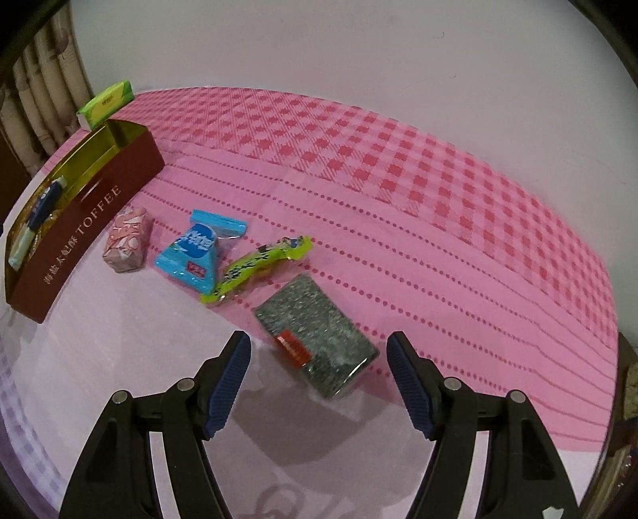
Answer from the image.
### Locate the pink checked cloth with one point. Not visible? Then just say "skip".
(x=399, y=192)

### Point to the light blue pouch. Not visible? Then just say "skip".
(x=195, y=252)

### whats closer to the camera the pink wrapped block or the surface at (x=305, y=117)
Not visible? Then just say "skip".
the pink wrapped block

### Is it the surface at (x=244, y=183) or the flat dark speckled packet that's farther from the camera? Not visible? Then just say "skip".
the surface at (x=244, y=183)

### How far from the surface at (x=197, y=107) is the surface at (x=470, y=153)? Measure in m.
about 0.379 metres

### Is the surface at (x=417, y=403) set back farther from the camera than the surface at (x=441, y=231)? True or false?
false

